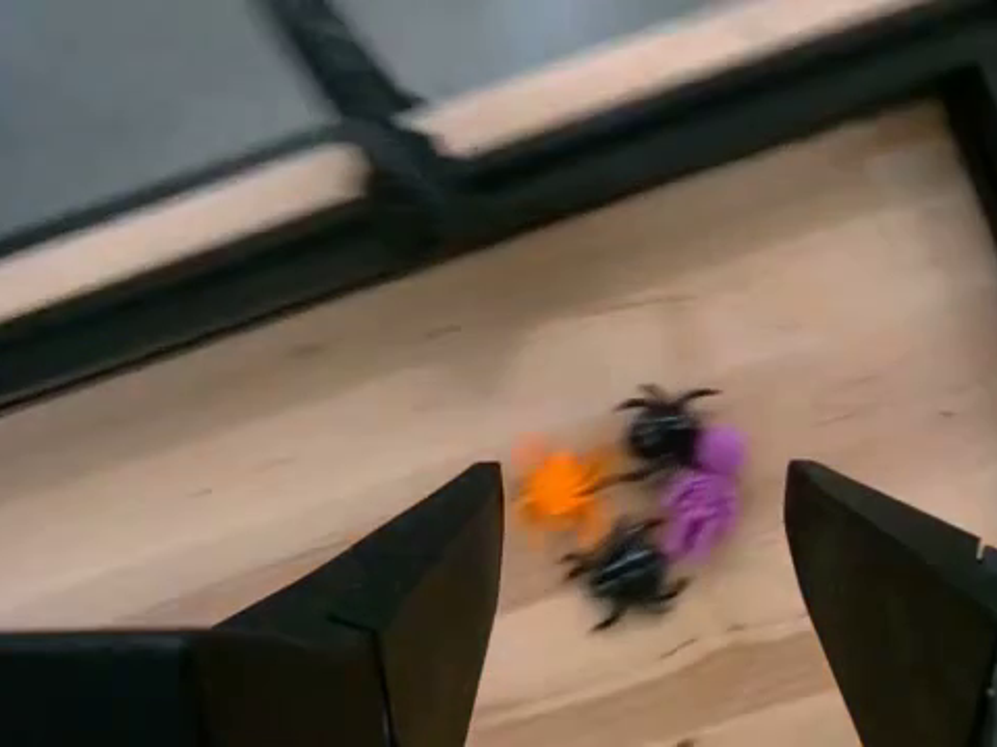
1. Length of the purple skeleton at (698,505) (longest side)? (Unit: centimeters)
3.4 centimeters.
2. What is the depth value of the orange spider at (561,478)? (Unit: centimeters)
17.6 centimeters.
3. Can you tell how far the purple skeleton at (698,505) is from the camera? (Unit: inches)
6.8 inches.
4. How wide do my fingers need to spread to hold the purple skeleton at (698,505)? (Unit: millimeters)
18 millimeters.
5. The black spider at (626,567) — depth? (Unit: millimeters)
175 millimeters.
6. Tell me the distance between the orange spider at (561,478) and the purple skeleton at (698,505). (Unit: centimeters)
3.6 centimeters.
